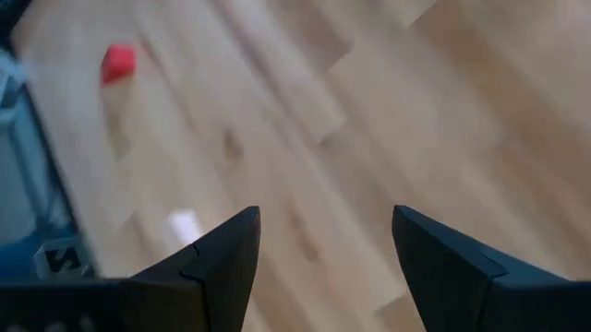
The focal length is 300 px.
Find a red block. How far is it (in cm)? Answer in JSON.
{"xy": [117, 65], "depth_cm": 36.2}
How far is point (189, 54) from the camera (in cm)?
34.2
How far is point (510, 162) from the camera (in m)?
0.216
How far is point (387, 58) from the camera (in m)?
0.255
